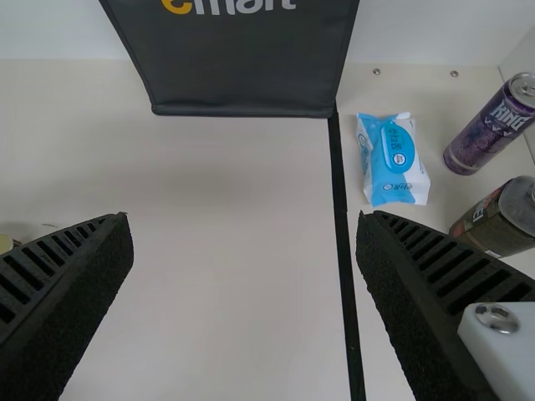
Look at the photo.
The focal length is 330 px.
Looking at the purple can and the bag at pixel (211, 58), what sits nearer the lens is the purple can.
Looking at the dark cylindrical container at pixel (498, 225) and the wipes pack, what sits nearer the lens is the dark cylindrical container.
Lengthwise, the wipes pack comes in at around 12.6 centimeters.
